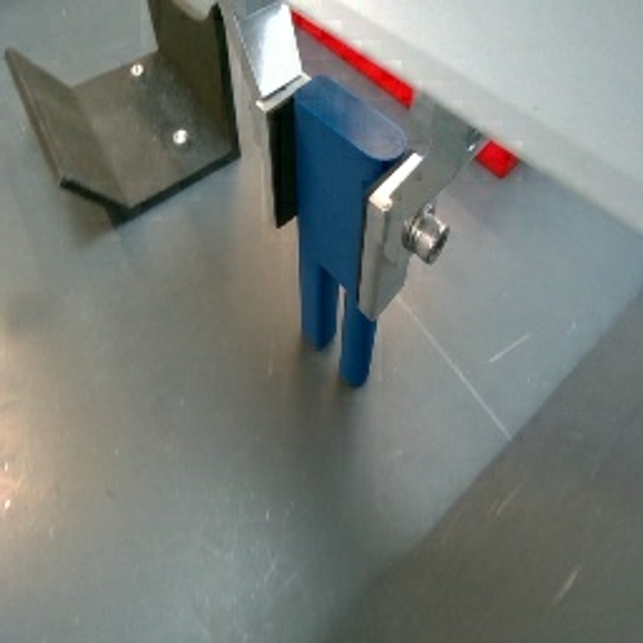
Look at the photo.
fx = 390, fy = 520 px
Estimate, in the real 3D scene, the distance from the spot at pixel x=390, y=526 to the spot at pixel x=237, y=257. Measure in cm. Round it. Answer in JSON.
Answer: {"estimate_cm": 14}
hey which is further back, the spot at pixel x=54, y=576 or the spot at pixel x=440, y=322
Answer in JSON.
Answer: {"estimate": "spot at pixel x=440, y=322"}
Could you figure out which of the spot at pixel x=106, y=513 and the spot at pixel x=496, y=51 is farther away? Answer in JSON.
Answer: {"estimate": "spot at pixel x=106, y=513"}
